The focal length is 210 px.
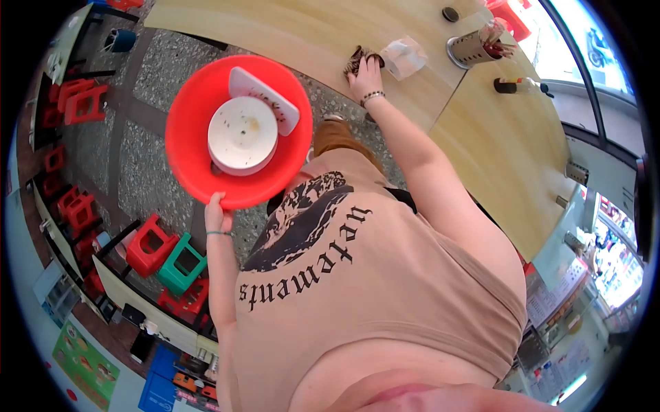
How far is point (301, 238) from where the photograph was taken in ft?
0.81

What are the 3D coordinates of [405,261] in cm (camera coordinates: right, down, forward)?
(6.9, 4.7, 18.1)

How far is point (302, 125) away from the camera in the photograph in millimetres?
433

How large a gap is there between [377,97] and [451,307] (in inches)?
16.84

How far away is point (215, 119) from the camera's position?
42.7 cm

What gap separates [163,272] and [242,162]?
147.6cm

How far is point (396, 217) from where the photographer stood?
22.9cm

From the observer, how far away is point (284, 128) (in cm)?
50.8

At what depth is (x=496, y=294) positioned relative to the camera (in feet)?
0.40

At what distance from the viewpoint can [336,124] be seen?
738 mm

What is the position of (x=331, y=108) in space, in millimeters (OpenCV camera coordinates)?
(11, -611, 1175)

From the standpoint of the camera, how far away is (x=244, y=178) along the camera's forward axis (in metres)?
0.51

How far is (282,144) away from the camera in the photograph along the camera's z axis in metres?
0.52

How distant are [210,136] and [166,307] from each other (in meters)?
2.51

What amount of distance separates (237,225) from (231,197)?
1.15 m

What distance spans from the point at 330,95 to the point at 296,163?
916mm

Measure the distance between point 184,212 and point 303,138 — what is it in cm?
155.2

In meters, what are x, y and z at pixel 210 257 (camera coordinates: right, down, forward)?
(-0.247, 0.099, 0.382)
